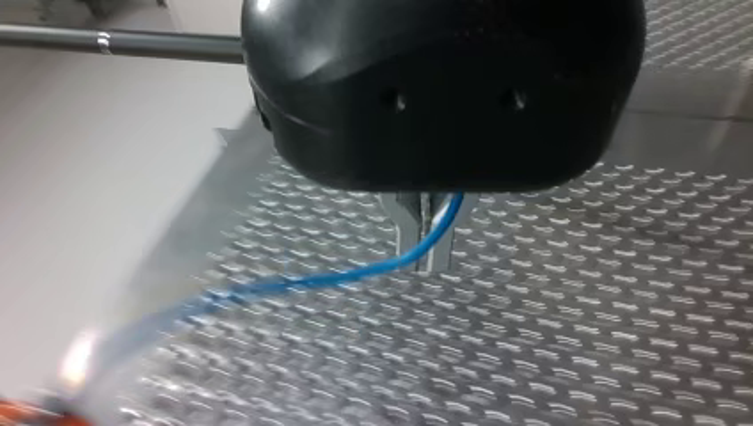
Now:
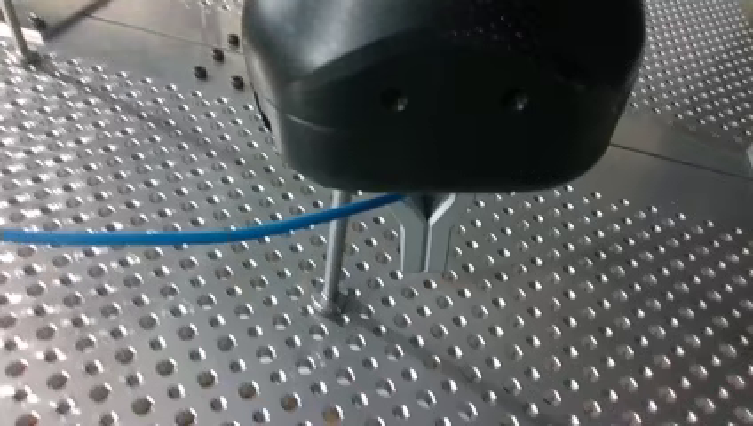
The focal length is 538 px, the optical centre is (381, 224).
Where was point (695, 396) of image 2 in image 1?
out of view
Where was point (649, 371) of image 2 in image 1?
out of view
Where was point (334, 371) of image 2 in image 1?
out of view
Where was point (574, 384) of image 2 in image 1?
out of view
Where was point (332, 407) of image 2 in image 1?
out of view
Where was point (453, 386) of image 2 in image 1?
out of view
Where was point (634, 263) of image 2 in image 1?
out of view
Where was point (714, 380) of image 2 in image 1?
out of view
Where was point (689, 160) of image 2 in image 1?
out of view
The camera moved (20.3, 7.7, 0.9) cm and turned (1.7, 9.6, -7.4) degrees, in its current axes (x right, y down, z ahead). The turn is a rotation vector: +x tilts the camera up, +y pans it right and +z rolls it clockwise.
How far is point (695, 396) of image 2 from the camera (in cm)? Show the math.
In image 1: out of view, so can't triangulate
Estimated depth ≈ 27.4 cm
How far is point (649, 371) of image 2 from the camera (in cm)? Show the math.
In image 1: out of view, so can't triangulate
Estimated depth ≈ 28.3 cm
